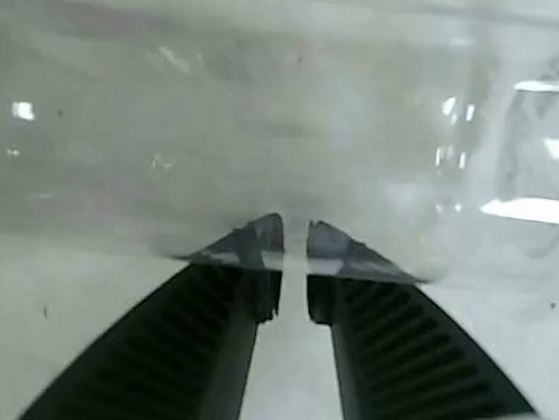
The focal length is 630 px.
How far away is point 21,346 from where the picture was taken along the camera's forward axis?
0.466ft

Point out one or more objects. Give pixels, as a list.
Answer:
- clear bottle [234, 112]

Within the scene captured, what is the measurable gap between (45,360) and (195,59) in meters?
0.074

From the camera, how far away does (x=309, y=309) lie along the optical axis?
125mm

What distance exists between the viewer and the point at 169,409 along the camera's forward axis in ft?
0.294

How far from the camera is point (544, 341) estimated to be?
136mm

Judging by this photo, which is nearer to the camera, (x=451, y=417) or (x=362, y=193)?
(x=451, y=417)

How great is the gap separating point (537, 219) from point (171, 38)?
77 millimetres

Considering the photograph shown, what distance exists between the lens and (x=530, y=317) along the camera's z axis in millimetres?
134

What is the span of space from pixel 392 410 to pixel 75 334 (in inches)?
3.07

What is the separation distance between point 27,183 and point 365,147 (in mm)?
64

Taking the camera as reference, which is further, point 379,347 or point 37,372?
point 37,372

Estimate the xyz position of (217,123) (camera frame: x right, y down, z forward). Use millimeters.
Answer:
(-12, -16, 119)

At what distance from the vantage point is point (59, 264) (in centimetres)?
13.4

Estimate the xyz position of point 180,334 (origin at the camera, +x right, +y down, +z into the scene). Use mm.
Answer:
(-16, 20, 105)

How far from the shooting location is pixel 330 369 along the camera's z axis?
0.141m

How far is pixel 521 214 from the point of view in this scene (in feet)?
0.397
